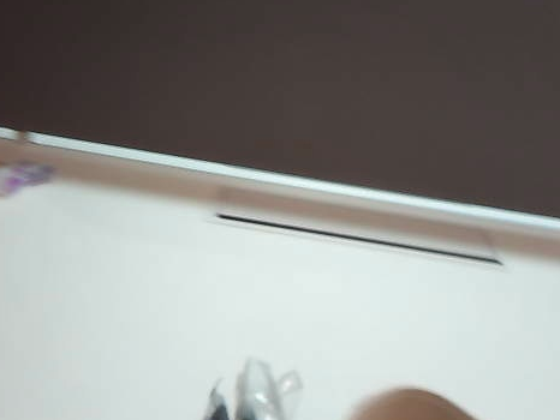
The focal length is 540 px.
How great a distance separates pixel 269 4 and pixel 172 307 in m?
0.400

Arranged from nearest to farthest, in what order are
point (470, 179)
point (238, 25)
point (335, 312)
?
point (335, 312) < point (238, 25) < point (470, 179)

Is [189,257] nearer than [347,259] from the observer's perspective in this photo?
Yes

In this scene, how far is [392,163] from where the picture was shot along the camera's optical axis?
30.66 inches

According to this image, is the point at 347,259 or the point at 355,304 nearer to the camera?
the point at 355,304

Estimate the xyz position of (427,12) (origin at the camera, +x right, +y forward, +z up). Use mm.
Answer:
(183, 677, 246)

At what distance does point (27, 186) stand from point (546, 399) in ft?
2.041

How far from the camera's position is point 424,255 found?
2.243ft

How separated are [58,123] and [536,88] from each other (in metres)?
0.660

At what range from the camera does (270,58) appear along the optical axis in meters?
0.719

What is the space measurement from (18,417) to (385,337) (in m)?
0.318

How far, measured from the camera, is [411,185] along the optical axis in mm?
793

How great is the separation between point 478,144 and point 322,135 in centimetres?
21.6

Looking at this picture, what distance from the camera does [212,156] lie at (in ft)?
2.619

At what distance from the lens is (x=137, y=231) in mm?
633

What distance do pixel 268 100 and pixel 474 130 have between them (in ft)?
0.931

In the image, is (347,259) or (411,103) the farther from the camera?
(411,103)

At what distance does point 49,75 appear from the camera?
0.758 m

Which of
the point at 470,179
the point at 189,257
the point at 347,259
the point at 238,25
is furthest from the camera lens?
the point at 470,179

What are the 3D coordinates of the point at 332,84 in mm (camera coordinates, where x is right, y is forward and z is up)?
(70, 728, 168)

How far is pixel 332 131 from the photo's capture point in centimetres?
76.2

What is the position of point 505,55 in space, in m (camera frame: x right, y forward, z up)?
(0.287, 0.694, 0.197)

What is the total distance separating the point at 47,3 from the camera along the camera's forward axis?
27.95 inches
